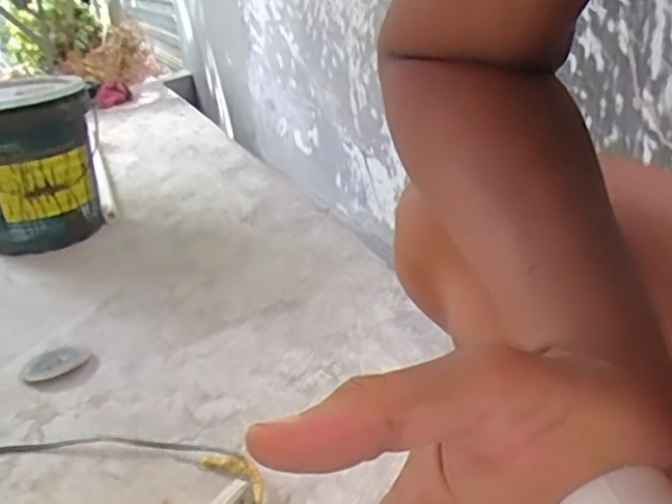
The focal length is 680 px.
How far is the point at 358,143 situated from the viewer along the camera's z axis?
179.8 cm

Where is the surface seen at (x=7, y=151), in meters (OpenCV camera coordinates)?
(-0.631, -0.192, 1.307)

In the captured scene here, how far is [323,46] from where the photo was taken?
182.8cm

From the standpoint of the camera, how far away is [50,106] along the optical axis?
52.63 inches

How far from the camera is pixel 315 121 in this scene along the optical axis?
2022 mm

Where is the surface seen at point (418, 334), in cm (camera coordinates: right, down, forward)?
(12.8, 12.8, 105.6)

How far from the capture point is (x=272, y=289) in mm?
1211

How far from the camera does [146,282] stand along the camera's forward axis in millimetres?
1286

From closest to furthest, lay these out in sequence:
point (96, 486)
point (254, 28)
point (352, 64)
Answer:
point (96, 486)
point (352, 64)
point (254, 28)

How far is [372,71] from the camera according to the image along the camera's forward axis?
160.8 centimetres

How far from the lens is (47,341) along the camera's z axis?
1099 millimetres

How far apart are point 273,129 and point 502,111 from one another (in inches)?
84.66

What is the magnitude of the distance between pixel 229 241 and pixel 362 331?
1.517 ft

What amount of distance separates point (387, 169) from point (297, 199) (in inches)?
9.54

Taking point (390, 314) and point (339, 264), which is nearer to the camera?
point (390, 314)

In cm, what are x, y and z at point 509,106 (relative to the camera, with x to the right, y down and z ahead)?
(8.4, -7.0, 32.8)

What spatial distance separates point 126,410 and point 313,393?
0.256 meters

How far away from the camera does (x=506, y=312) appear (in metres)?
0.264

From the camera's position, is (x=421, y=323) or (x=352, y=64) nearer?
(x=421, y=323)

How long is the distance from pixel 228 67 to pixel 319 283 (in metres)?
1.840

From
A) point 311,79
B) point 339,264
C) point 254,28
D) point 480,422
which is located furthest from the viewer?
point 254,28

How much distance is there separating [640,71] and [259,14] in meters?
1.621
